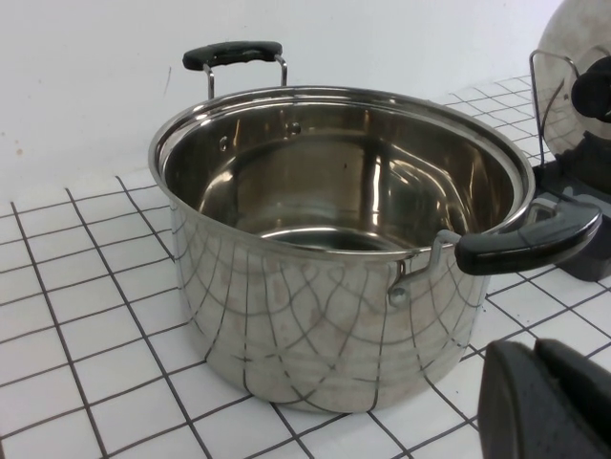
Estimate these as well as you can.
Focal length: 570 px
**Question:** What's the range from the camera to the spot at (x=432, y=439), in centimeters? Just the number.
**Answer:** 35.0

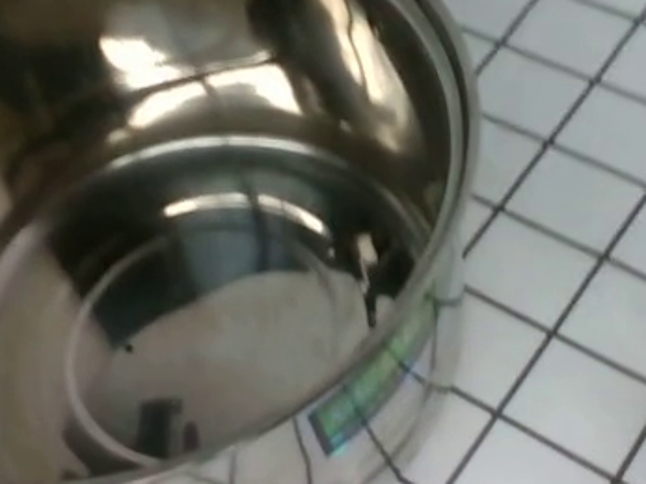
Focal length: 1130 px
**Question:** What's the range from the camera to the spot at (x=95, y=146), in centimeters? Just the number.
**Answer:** 45.7

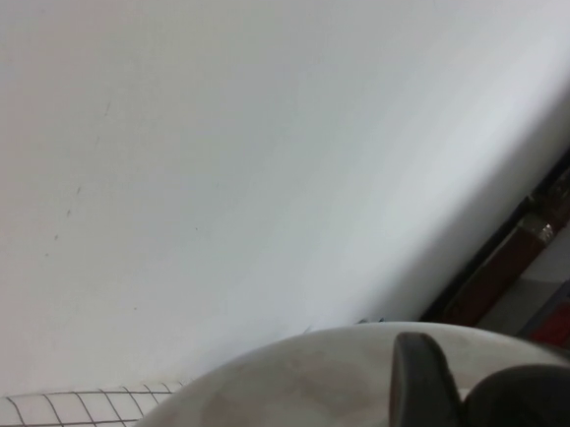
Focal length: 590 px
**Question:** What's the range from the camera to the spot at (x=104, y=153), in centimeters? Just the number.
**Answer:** 42.8

